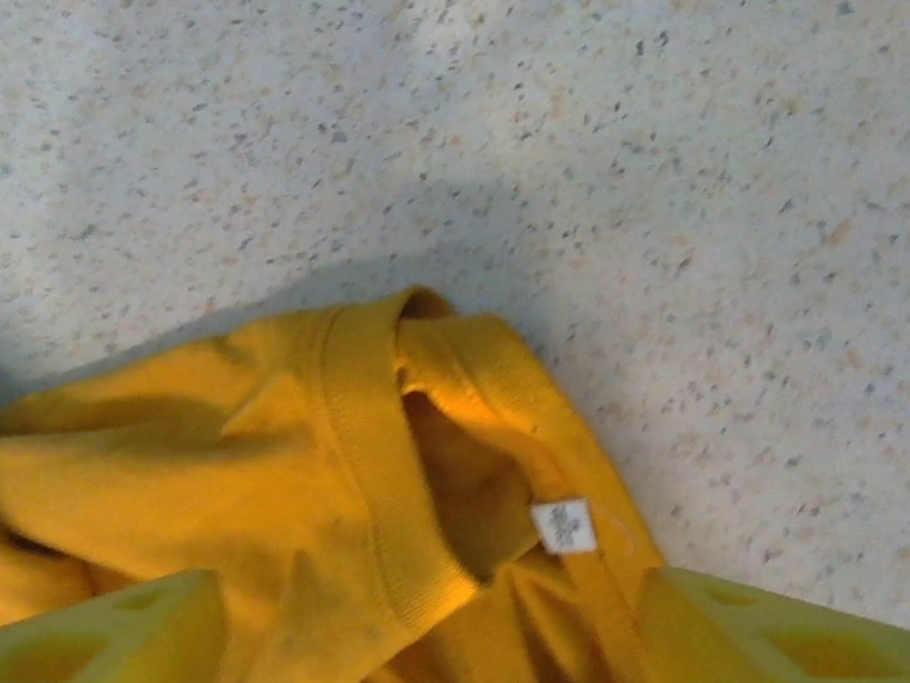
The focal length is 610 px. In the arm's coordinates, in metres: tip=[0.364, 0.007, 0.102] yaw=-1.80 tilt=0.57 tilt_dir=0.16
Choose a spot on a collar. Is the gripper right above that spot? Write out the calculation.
Collar: pixel (372, 446)
Spot straight below the gripper: (493, 518)
Offset right in the image ≈ -0.029 m
Offset up in the image ≈ 0.021 m
Image right, in the arm's axes = (cos(yaw), sin(yaw)) = (cos(-1.80), sin(-1.80)) = (-0.227, -0.974)
Image up, in the arm's axes = (-sin(yaw), cos(yaw)) = (0.974, -0.227)
Move = offset right × image right + offset up × image up = -0.029 × (-0.227, -0.974) + 0.021 × (0.974, -0.227) = (0.027, 0.023) m
Goal = tip + move = (0.364, 0.007) + (0.027, 0.023) = (0.391, 0.030) m
Length of the move = √(0.027² + 0.023²) = 0.035 m
Lined up (within 0.02 m)? 0.035 ≥ 0.02, so no
